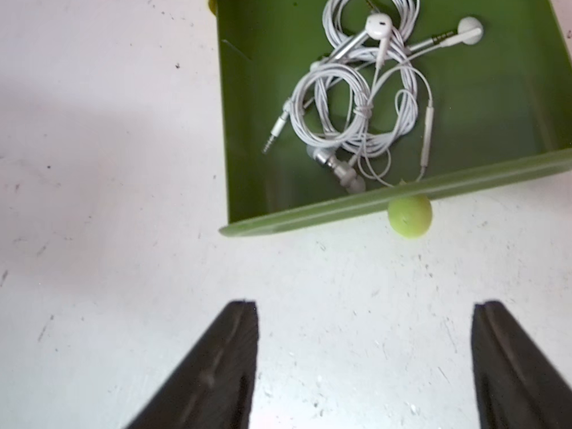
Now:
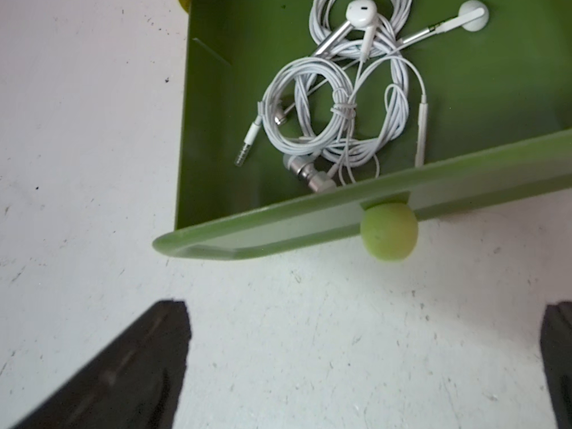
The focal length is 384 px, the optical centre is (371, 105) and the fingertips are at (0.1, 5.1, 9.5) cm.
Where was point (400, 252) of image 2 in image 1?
[419, 231]
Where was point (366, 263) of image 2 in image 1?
[380, 234]
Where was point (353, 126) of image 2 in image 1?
[368, 122]
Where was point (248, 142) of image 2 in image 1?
[275, 134]
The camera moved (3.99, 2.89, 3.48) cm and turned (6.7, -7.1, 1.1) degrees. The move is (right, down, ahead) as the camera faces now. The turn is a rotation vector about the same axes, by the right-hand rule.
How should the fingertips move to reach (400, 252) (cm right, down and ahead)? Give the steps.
Match in image 1: (419, 231)
Lens distortion: small
Corrected for the turn = (419, 231) rotated by (-6.7, 7.1, -1.1) degrees = (475, 285)
Parallax in x = 475 - 400 = 75 px
Pixels from centre = 475 - 371 = 104 px
Depth = (focal length * move right - pixels from centre * move ahead) / parallax = (384 * 3.99 - 104 * 3.48) / 75 = (1532.16 - 361.92) / 75 = 1170.24 / 75 = 15.6 cm
Right of the camera ~ 1.2 cm
Down from the camera ~ 5.6 cm
Offset = (right, down, depth) - fingertips = (1.2, 5.6, 15.6) - (0.1, 5.1, 9.5) = (1.1, 0.5, 6.1) cm
Would closing now pinch that exact spot? no
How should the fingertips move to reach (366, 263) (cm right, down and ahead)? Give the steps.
Match in image 1: (380, 234)
Lens distortion: small
Corrected for the turn = (380, 234) rotated by (-6.7, 7.1, -1.1) degrees = (433, 287)
Parallax in x = 433 - 366 = 67 px
Pixels from centre = 433 - 371 = 62 px
Depth = (focal length * move right - pixels from centre * move ahead) / parallax = (384 * 3.99 - 62 * 3.48) / 67 = (1532.16 - 215.76) / 67 = 1316.4 / 67 = 19.6 cm
Right of the camera ~ -0.3 cm
Down from the camera ~ 7.5 cm
Offset = (right, down, depth) - fingertips = (-0.3, 7.5, 19.6) - (0.1, 5.1, 9.5) = (-0.4, 2.4, 10.1) cm
Would closing now pinch that exact spot? no
